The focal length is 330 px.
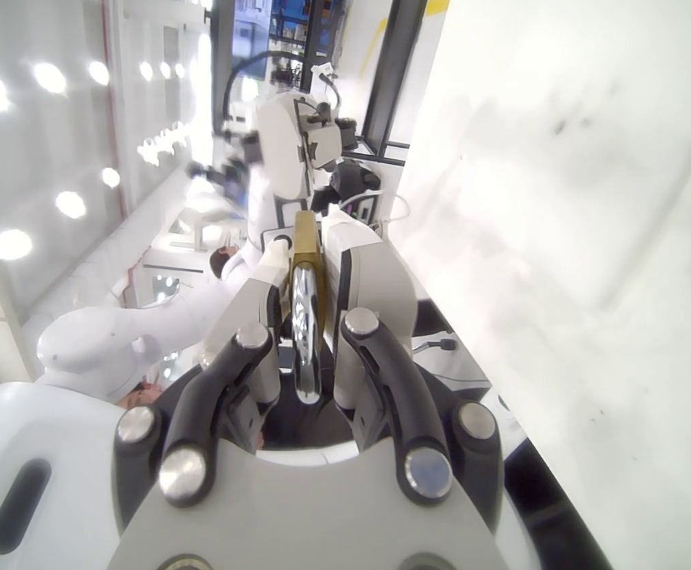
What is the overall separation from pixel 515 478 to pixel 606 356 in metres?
0.48

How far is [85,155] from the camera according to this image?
13.152 feet

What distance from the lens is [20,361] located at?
3.55 meters

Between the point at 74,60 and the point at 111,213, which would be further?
the point at 111,213

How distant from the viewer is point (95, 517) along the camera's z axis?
0.24 m

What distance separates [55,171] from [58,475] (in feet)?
17.13

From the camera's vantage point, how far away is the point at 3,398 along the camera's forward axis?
0.911 ft

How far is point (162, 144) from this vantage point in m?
4.93

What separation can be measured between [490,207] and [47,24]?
17.690ft

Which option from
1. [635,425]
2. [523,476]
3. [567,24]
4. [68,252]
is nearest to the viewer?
[635,425]

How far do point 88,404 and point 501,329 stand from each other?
420 millimetres

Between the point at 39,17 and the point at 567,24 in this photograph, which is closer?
the point at 567,24

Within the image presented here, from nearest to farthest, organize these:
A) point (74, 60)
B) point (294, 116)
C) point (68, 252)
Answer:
point (294, 116) → point (74, 60) → point (68, 252)

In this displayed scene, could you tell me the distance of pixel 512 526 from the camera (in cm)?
35.0

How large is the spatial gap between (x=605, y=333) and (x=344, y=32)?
396.6 cm

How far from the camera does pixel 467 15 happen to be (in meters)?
0.40

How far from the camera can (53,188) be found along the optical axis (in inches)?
147.44

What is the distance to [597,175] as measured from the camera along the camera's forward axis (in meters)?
0.24

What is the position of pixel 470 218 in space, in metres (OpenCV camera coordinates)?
(0.146, -0.078, 0.392)

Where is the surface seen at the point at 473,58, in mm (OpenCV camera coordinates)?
(160, -280, 388)

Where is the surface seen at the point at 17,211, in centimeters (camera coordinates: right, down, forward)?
(-400.8, -87.4, 343.5)

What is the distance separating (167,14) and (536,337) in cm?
551.5

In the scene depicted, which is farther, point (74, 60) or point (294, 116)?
point (74, 60)
